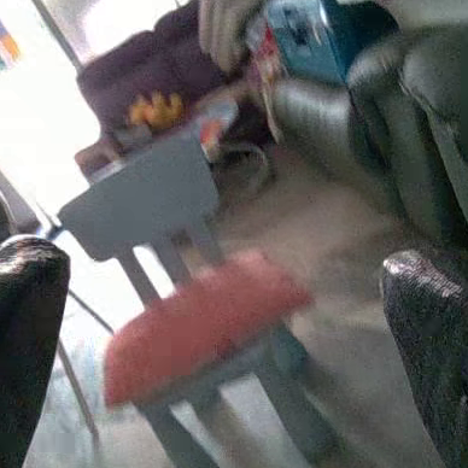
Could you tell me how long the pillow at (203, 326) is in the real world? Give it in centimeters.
Around 40.5 centimeters long.
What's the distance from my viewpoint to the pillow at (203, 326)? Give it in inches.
About 35.8 inches.
